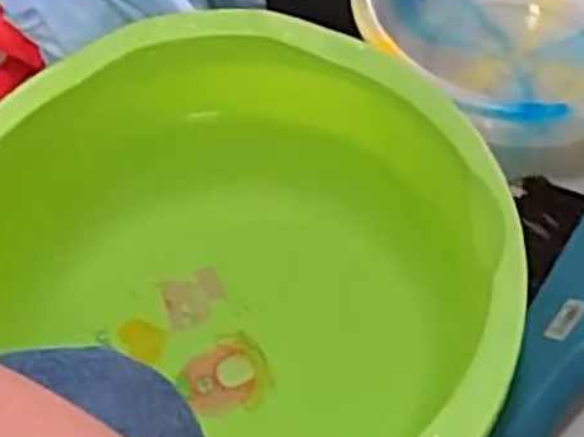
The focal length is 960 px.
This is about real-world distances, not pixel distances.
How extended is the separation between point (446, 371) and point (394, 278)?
0.093 metres

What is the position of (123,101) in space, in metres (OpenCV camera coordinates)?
(-0.152, -0.106, 0.860)

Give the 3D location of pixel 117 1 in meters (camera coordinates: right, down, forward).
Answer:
(-0.157, -0.195, 0.858)

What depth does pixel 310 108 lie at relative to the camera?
83.6 cm

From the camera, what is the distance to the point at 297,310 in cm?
89.2

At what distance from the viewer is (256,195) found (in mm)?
880

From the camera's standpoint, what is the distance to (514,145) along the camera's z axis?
98.9 centimetres

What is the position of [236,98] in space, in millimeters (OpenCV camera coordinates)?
(-49, -106, 843)

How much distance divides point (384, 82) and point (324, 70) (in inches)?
2.10

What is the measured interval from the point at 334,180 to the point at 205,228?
0.133 metres

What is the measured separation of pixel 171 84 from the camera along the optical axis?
84.6 centimetres

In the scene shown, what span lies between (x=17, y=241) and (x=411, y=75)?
0.395 metres

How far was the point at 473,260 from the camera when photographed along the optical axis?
0.813m

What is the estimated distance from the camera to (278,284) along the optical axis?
0.896 meters

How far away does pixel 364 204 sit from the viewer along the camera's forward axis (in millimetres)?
854

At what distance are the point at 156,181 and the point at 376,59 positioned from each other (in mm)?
236

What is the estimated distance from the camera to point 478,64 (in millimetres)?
1056

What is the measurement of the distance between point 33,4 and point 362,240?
372 mm
